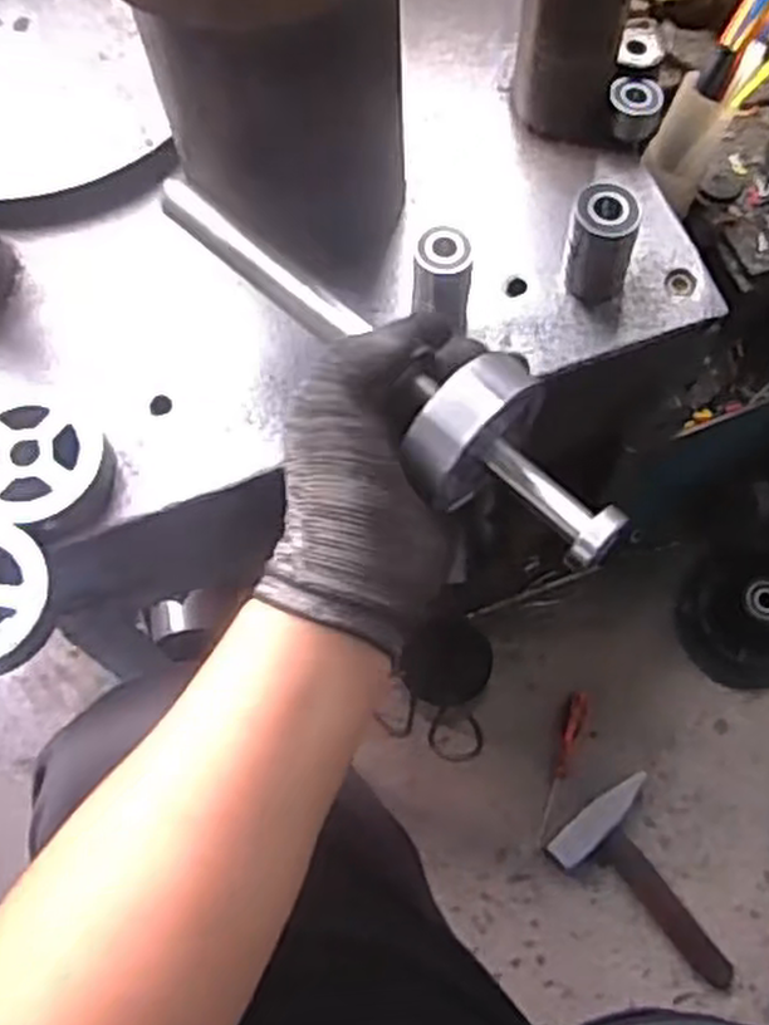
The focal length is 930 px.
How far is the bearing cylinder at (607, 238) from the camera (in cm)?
55.4
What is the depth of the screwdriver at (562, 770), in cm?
89.8
